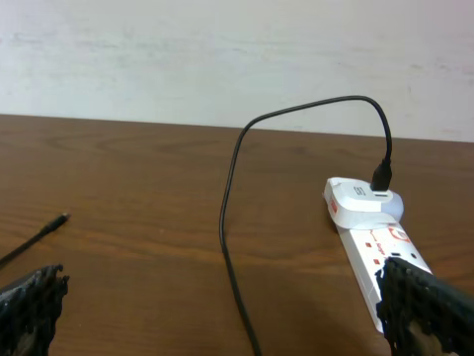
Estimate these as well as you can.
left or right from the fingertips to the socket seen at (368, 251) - Right
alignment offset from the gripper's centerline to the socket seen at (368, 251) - Right 15cm and down 12cm
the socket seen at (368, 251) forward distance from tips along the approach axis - 18cm
